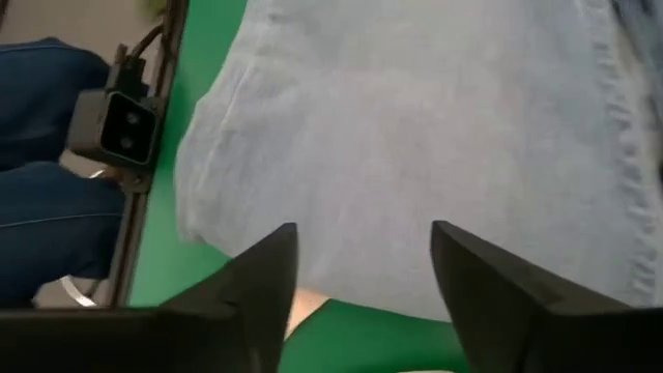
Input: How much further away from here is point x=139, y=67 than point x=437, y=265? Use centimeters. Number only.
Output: 15.1
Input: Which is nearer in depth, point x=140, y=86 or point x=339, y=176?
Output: point x=339, y=176
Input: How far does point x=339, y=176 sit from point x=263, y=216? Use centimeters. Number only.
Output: 5.4
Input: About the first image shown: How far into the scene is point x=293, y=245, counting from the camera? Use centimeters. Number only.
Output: 9.2
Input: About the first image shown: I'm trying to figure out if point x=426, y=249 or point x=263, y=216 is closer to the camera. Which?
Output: point x=426, y=249
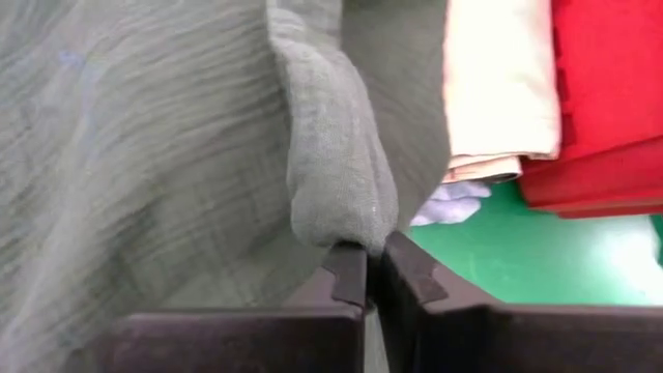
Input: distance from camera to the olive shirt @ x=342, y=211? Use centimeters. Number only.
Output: 9.5
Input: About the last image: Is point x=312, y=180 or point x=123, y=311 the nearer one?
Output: point x=312, y=180
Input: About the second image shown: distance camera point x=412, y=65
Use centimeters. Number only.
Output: 19.0
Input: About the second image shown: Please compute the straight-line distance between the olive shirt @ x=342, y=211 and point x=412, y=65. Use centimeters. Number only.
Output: 12.9
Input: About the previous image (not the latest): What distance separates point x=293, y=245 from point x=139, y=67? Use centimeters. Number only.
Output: 23.5
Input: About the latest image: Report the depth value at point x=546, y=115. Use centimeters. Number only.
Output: 21.8
